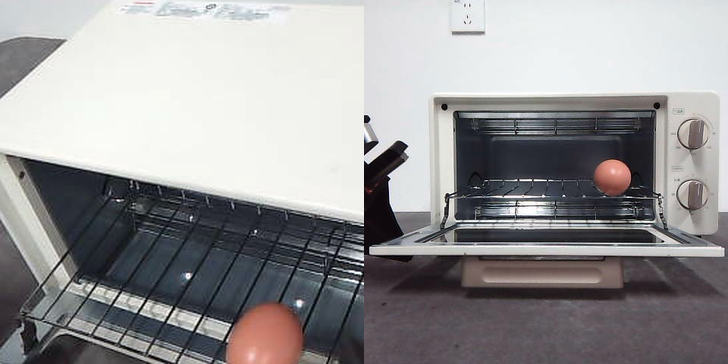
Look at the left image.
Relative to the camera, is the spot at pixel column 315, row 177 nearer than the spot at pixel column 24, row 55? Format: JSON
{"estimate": true}
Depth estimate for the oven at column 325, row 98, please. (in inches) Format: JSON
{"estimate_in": 14.0}
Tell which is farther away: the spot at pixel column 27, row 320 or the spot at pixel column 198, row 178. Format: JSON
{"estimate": "spot at pixel column 27, row 320"}
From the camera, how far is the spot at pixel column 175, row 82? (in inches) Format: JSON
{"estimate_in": 15.9}
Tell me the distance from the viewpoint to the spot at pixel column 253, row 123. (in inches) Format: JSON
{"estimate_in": 13.8}
